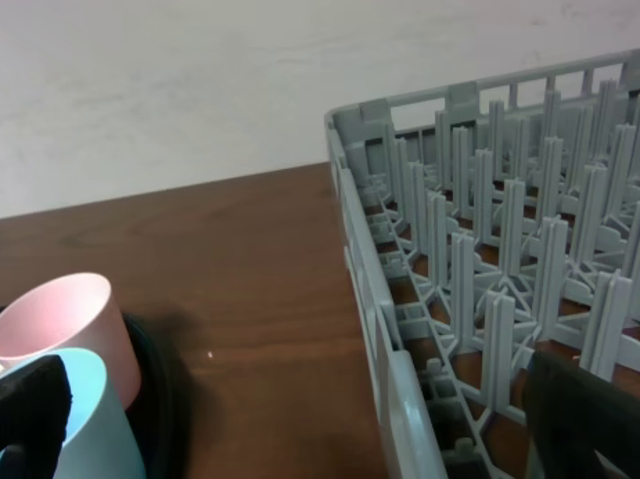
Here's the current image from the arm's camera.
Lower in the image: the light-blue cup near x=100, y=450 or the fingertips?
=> the light-blue cup near x=100, y=450
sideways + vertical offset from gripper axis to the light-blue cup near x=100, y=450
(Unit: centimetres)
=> 9.1 centimeters to the left / 11.0 centimeters down
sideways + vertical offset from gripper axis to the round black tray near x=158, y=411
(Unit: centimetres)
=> 8.7 centimeters to the left / 15.1 centimeters down
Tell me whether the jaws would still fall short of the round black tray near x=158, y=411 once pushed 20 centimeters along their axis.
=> nope
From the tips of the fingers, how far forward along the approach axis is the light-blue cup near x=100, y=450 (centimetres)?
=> 7.4 centimeters
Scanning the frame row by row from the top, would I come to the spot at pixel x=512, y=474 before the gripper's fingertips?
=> nope
